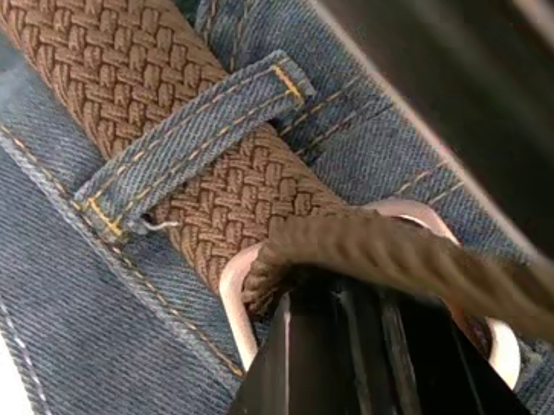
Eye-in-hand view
1. Please tell me the depth of the silver buckle near (x=505, y=356) as seen from the camera.
Depth: 9 cm.
2. Please tell me the depth of the spot at pixel (x=67, y=302) as seen from the camera.
Depth: 12 cm.
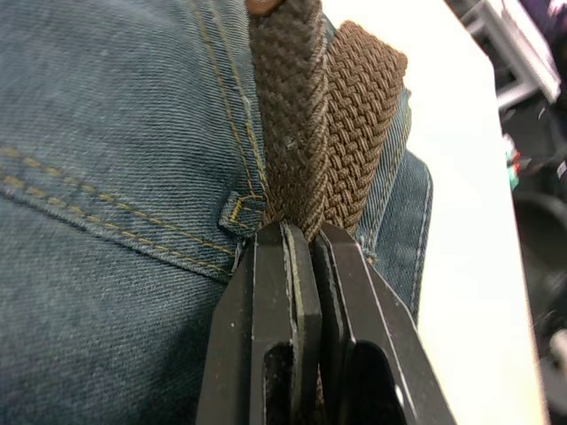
3. Please tell me the depth of the braided belt near (x=333, y=134) as seen from the camera.
Depth: 10 cm.
4. Please tell me the depth of the spot at pixel (x=108, y=369) as seen from the camera.
Depth: 7 cm.
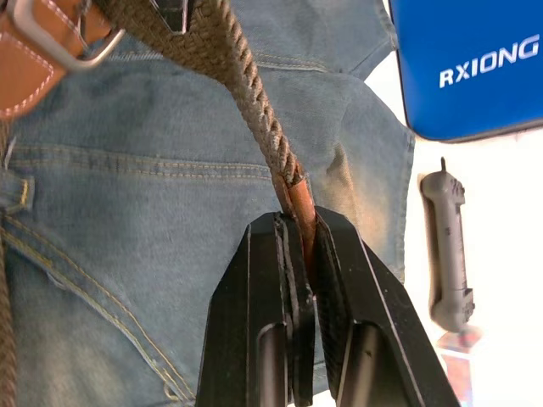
5. Please tell me the depth of the spot at pixel (x=359, y=153) as seen from the camera.
Depth: 35 cm.
6. Please tell me the depth of the spot at pixel (x=54, y=150) as seen from the camera.
Depth: 16 cm.
